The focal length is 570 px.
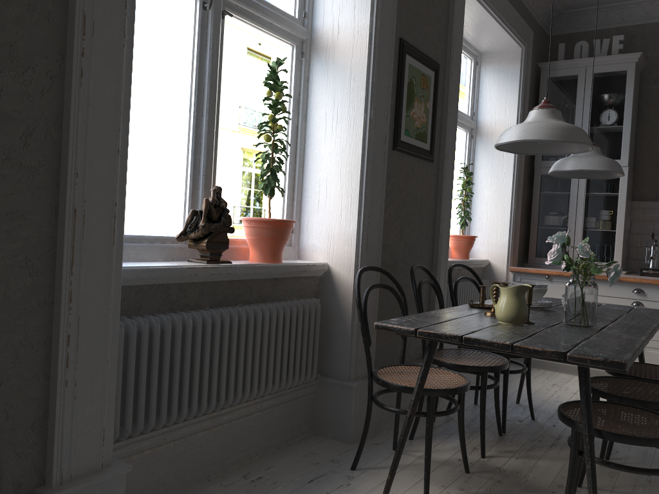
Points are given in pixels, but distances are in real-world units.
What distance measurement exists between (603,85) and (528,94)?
0.64m

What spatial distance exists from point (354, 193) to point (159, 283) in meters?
1.13

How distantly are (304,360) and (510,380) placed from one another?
2.24m

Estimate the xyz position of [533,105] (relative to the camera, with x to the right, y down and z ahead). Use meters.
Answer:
(1.69, -1.34, 5.39)

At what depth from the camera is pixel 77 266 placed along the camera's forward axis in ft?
5.27

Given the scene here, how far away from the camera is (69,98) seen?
1559 millimetres

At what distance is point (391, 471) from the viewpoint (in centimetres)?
224

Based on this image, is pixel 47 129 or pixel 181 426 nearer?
pixel 47 129

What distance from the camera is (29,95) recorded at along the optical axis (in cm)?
149

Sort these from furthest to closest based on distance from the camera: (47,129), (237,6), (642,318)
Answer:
(642,318) → (237,6) → (47,129)

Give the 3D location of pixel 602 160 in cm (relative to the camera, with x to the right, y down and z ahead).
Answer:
(125, -44, 288)

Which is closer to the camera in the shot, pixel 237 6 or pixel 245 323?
pixel 245 323

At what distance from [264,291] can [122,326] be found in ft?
2.72

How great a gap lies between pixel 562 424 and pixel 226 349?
217cm

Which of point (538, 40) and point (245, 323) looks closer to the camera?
point (245, 323)

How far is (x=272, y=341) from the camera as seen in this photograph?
2564 mm

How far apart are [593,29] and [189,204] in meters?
4.62

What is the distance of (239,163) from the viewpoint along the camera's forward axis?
7.71 m

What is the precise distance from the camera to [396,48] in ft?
10.2

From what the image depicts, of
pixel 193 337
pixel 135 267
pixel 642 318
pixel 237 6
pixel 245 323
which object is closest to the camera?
pixel 135 267

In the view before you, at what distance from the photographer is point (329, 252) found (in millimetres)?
2979

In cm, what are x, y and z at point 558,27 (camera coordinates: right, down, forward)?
(201, -216, 561)

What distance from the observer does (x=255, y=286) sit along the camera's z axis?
2600mm
